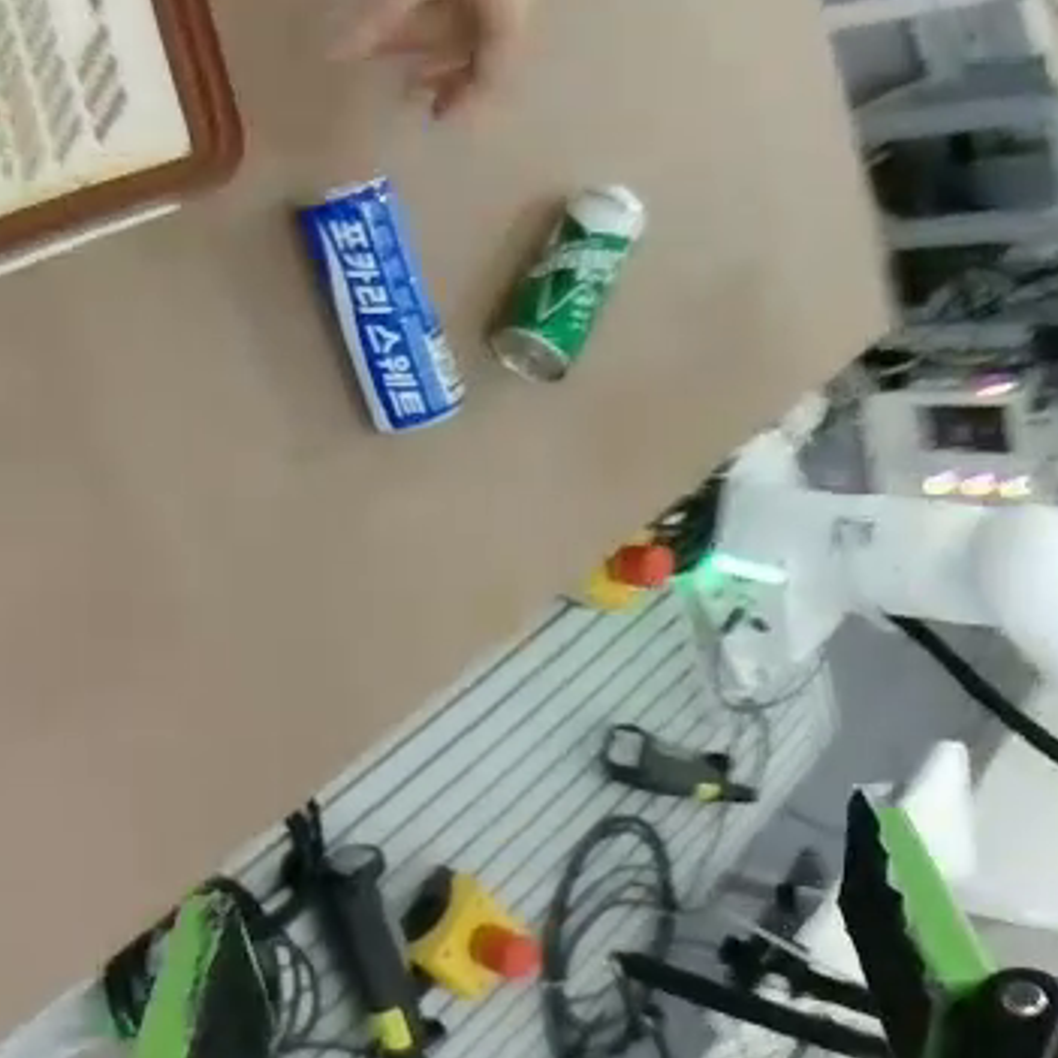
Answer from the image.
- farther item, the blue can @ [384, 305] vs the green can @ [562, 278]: The green can
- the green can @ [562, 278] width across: 5.2 cm
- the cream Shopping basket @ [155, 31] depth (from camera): 29.6 cm
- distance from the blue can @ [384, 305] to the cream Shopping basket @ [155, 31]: 26.5 cm
